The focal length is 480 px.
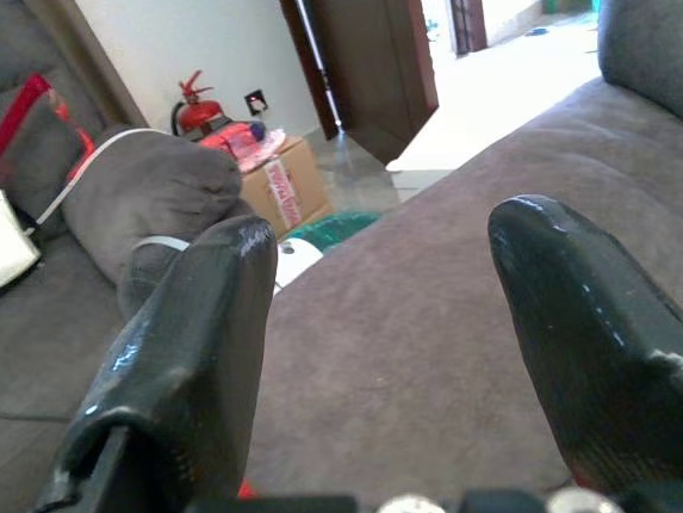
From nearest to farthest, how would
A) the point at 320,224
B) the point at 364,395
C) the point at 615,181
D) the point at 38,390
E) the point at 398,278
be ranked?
the point at 364,395, the point at 398,278, the point at 615,181, the point at 38,390, the point at 320,224

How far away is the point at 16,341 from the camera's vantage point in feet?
2.60

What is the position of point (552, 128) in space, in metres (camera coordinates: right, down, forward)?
(0.250, -0.152, 0.567)

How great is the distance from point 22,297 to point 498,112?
1.06 m

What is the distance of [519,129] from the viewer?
60.2cm

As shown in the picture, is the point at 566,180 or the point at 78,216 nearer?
the point at 566,180

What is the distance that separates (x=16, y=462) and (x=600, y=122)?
93.6 cm

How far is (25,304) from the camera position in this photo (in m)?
0.86

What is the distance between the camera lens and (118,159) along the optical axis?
3.127ft

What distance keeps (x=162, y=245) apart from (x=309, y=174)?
63.4 centimetres

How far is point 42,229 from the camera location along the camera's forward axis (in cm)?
107.3

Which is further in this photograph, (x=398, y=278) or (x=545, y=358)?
(x=398, y=278)

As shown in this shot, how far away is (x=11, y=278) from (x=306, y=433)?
0.87 meters

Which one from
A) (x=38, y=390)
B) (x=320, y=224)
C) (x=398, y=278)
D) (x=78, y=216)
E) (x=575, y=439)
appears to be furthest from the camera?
(x=320, y=224)

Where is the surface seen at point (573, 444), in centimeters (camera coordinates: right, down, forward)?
(3.6, 2.9, 7.4)

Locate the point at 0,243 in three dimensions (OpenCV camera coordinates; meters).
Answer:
(-0.663, -0.025, 0.947)

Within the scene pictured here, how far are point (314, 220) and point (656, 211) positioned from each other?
34.18 inches

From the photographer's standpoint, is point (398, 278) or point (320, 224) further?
point (320, 224)

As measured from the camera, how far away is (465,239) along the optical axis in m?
0.43

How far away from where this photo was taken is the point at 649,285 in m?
0.06

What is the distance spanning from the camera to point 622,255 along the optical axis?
0.07 m

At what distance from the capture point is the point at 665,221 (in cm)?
45.8

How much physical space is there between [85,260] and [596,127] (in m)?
0.90
